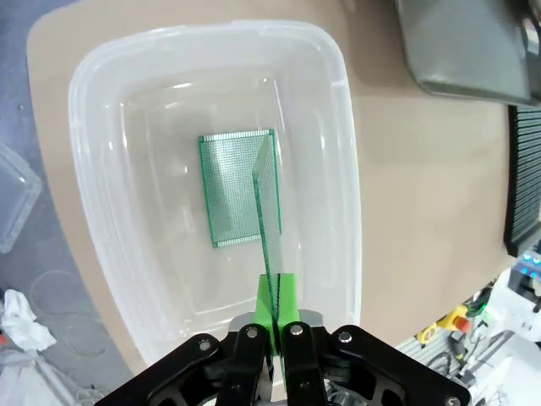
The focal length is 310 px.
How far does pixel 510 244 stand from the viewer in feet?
1.755

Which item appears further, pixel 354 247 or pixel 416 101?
pixel 416 101

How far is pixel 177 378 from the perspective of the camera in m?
0.087

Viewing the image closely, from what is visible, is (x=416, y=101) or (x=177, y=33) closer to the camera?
(x=177, y=33)

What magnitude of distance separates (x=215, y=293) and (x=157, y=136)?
0.186 meters

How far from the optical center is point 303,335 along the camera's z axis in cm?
10.2

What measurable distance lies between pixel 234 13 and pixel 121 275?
30.1cm

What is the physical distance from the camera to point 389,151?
0.377 m

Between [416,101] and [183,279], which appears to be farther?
[416,101]

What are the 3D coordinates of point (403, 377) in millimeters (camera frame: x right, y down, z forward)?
(41, 53, 78)

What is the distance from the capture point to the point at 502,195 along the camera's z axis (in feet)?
1.673

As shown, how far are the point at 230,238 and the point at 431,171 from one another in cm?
31.0

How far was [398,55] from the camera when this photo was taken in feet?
1.147

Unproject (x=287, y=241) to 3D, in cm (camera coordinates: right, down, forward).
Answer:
(2.0, 4.0, 35.5)

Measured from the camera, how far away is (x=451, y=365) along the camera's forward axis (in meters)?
0.860

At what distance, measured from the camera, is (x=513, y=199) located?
19.98 inches

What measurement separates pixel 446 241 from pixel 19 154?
0.631 meters
